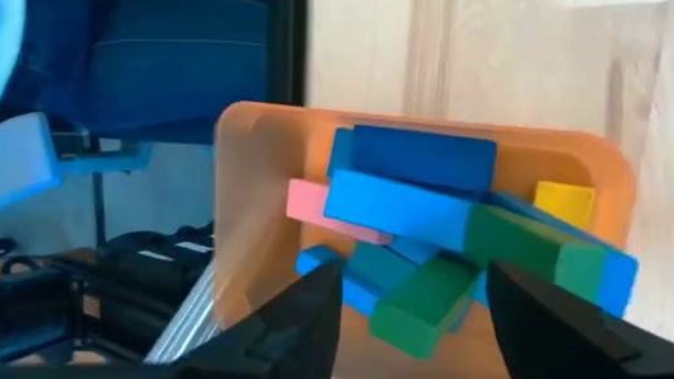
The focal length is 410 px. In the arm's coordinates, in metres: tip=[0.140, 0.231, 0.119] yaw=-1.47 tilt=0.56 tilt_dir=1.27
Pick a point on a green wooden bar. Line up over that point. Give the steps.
Green wooden bar: pixel (421, 305)
Going straight down, the gripper lands at: (484, 237)
Error right in the picture ≈ -0.016 m
Error up in the picture ≈ -0.023 m
Picture right, in the arm's axes = (cos(yaw), sin(yaw)) = (cos(-1.47), sin(-1.47)) = (0.101, -0.995)
Picture up, in the arm's axes = (-sin(yaw), cos(yaw)) = (0.995, 0.101)
Move = error right × picture right + error up × picture up = -0.016 × (0.101, -0.995) + (-0.023) × (0.995, 0.101) = (-0.025, 0.014) m
Target = tip + move = (0.140, 0.231) + (-0.025, 0.014) = (0.115, 0.245) m
Distance to move = √((-0.025)² + 0.014²) = 0.029 m
Lined up to begin with (within 0.02 m)? 0.029 ≥ 0.02, so no
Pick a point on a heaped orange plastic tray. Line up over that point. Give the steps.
Heaped orange plastic tray: pixel (249, 146)
Going straight down, the gripper lands at: (484, 237)
Error right in the picture ≈ -0.126 m
Error up in the picture ≈ 0.035 m
Picture right, in the arm's axes = (cos(yaw), sin(yaw)) = (cos(-1.47), sin(-1.47)) = (0.101, -0.995)
Picture up, in the arm's axes = (-sin(yaw), cos(yaw)) = (0.995, 0.101)
Move = error right × picture right + error up × picture up = -0.126 × (0.101, -0.995) + 0.035 × (0.995, 0.101) = (0.022, 0.129) m
Target = tip + move = (0.140, 0.231) + (0.022, 0.129) = (0.162, 0.360) m
Distance to move = √(0.022² + 0.129²) = 0.131 m
Lined up to begin with (within 0.02 m)? 0.131 ≥ 0.02, so no
